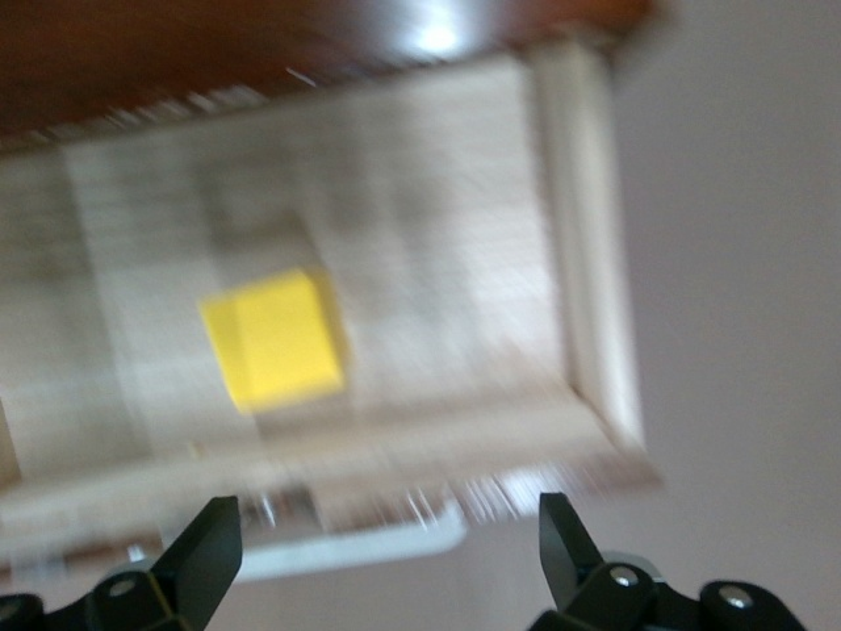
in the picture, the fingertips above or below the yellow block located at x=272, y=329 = below
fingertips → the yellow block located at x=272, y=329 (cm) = 11.6
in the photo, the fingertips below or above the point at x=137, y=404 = below
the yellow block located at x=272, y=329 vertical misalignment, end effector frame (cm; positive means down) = -4.4
